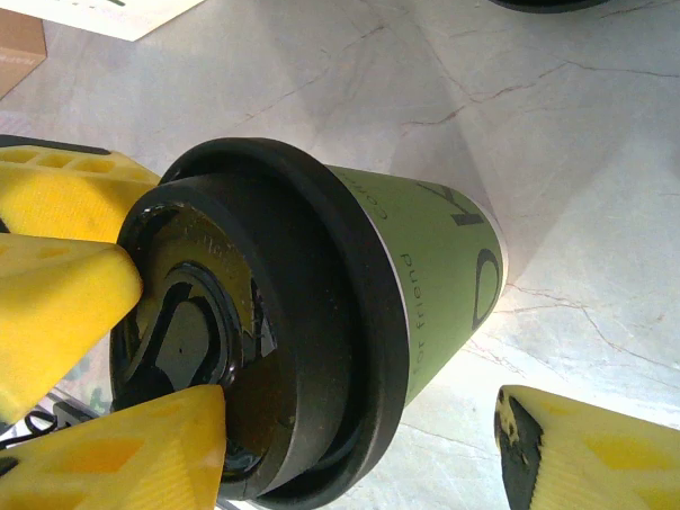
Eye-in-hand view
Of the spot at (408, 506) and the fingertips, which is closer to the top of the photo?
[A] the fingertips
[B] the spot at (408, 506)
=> A
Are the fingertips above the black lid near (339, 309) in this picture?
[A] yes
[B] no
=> B
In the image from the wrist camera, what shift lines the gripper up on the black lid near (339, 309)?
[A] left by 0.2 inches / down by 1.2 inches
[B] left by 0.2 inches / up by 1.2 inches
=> B
